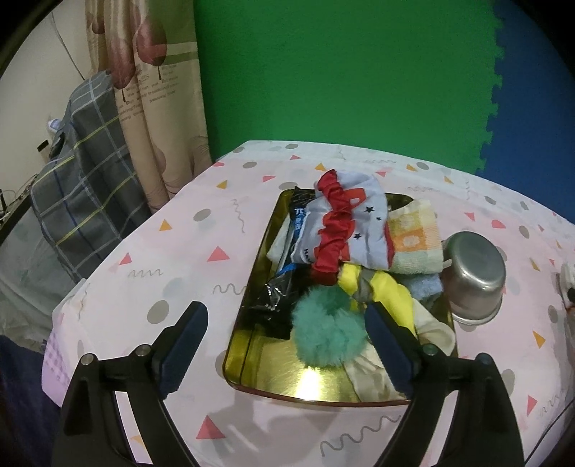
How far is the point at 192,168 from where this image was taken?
0.556 metres

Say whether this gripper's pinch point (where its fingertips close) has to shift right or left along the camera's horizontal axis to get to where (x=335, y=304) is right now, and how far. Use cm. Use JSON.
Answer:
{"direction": "right", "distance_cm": 4.3}

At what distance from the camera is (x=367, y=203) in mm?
181

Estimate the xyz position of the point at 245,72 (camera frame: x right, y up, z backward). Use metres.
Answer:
(-0.112, 0.464, -0.460)

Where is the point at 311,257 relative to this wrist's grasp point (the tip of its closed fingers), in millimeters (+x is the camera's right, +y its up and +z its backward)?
(20, 24, -47)

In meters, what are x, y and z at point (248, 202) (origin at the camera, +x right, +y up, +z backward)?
(-0.062, 0.069, -0.355)

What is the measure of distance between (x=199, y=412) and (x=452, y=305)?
27.6 cm

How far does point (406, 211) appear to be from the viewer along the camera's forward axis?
0.180m

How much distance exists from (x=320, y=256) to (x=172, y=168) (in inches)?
18.00

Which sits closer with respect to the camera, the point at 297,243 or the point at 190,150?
the point at 297,243

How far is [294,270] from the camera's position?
202 mm

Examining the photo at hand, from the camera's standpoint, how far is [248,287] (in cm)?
18.5

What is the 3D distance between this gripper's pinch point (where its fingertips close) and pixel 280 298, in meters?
0.064

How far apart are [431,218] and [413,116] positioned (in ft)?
1.226

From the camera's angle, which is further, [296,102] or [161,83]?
[296,102]

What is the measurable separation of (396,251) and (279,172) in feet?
1.018

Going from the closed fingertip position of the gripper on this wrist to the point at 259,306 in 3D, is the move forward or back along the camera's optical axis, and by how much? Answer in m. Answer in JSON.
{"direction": "forward", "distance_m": 0.058}

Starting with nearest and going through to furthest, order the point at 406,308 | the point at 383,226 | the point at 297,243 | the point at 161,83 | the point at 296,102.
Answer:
the point at 406,308 → the point at 383,226 → the point at 297,243 → the point at 161,83 → the point at 296,102

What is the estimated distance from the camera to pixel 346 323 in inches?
6.32

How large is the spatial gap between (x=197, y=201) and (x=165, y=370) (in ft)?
1.189

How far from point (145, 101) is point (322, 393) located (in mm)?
566

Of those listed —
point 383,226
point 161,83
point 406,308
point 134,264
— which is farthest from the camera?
point 161,83

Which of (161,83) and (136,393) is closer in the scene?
(136,393)

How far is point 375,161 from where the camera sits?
16.63 inches

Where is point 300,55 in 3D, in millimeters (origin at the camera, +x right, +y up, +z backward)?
(33, 445, -383)

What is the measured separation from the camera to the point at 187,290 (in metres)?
0.243

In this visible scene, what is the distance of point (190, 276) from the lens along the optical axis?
257mm
